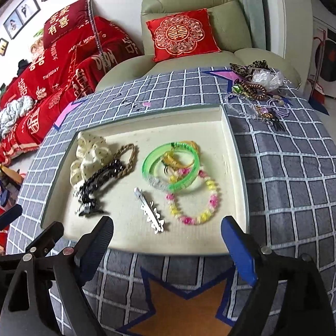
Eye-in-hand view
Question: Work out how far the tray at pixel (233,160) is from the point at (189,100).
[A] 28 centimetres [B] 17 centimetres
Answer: [B]

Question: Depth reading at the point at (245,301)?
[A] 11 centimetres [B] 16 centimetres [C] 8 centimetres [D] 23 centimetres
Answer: [A]

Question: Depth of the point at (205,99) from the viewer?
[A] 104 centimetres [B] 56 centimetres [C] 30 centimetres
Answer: [C]

